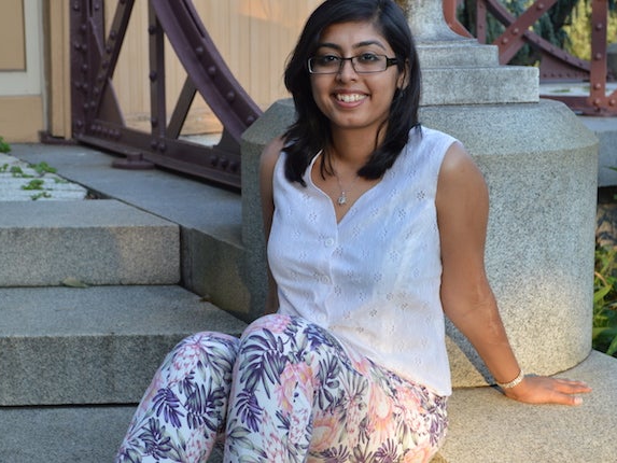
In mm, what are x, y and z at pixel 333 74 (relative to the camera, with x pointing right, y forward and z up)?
(54, 2545, 341)

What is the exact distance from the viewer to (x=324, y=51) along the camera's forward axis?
2.54m

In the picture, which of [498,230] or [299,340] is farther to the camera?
[498,230]

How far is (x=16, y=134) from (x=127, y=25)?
1.05 meters

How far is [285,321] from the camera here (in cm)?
233

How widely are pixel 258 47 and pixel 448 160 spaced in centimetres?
455

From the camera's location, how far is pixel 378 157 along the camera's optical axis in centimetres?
258

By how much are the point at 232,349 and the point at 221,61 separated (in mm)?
2569

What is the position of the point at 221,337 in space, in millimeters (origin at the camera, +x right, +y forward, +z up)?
(-183, 2450, -222)

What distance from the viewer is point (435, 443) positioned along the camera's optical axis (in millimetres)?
2509

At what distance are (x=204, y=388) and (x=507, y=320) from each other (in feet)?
3.22

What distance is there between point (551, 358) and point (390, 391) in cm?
78

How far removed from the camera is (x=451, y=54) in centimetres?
321

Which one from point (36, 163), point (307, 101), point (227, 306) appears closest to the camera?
point (307, 101)

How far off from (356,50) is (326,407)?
30.2 inches

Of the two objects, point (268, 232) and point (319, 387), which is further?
point (268, 232)

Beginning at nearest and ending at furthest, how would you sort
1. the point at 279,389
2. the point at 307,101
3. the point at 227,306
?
the point at 279,389 → the point at 307,101 → the point at 227,306

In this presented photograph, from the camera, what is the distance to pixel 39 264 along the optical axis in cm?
392

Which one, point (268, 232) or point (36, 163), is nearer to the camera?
point (268, 232)

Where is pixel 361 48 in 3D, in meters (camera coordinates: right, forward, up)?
(0.11, 2.50, 0.39)

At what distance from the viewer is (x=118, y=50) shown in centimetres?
571

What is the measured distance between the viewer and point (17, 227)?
389cm

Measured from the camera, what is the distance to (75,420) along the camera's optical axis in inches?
130
